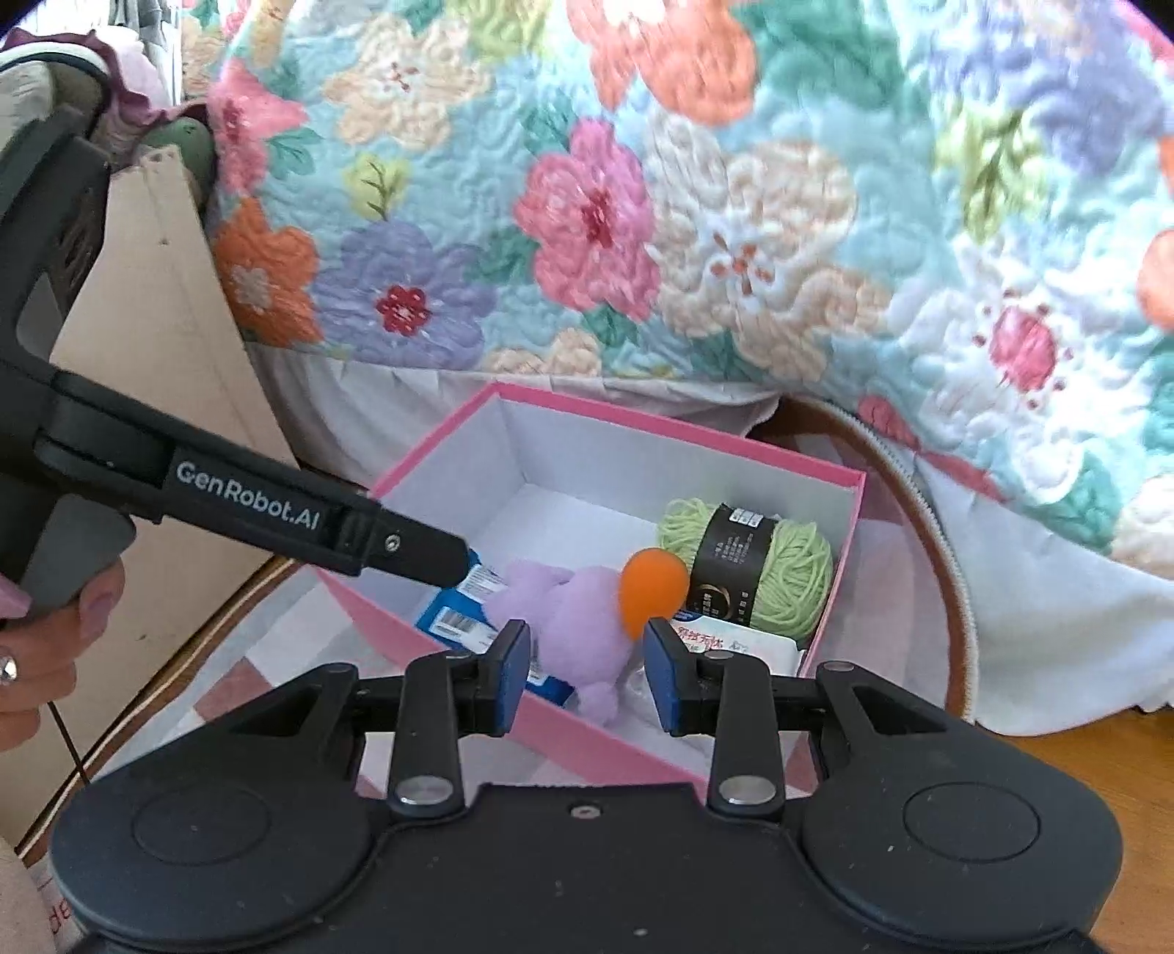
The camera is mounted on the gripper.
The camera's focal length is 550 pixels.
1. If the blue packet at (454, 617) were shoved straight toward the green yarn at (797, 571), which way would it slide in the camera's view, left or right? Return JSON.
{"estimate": "right"}
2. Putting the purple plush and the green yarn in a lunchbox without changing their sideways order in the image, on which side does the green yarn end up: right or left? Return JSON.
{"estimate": "right"}
